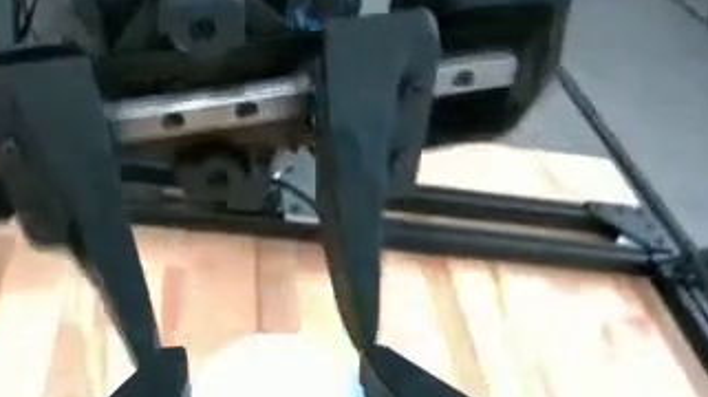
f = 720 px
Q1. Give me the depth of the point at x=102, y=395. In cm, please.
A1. Approximately 42.6 cm.

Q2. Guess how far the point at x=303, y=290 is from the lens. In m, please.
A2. 0.549 m, roughly.

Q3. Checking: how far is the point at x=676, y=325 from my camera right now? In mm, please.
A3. Somewhere near 628 mm.

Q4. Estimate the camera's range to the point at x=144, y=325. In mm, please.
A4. Around 138 mm.

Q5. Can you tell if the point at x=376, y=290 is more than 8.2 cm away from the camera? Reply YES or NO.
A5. YES.

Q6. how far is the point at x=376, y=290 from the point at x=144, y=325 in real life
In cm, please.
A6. Around 4.8 cm.

